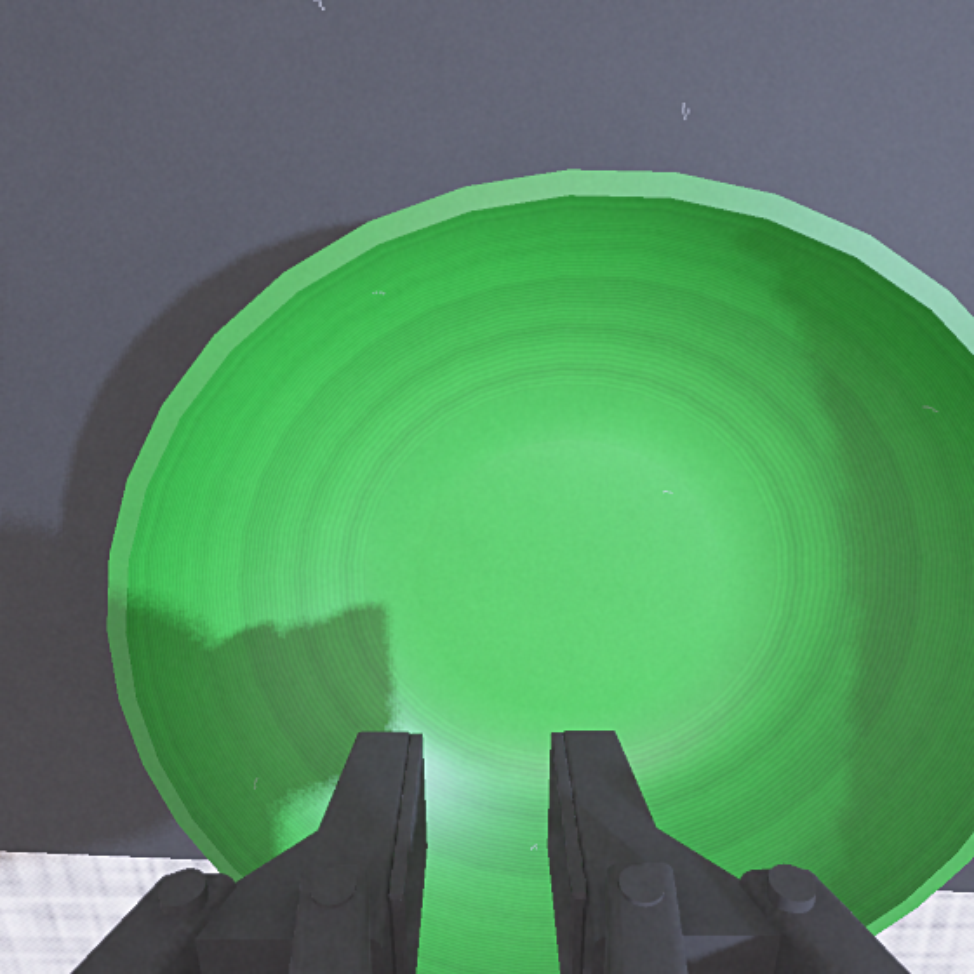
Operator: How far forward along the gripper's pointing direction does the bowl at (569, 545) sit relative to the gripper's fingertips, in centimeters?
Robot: 5.2 centimeters or so.
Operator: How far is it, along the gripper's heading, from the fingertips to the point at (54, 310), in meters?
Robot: 0.060 meters more.
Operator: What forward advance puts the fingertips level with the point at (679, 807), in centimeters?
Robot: Around 4.3 centimeters to go.
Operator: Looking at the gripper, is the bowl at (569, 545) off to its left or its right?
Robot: Right, I think.
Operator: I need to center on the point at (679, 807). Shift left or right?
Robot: Right, judging by the image.
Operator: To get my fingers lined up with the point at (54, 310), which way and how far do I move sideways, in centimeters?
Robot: About 8.1 centimeters to the left.
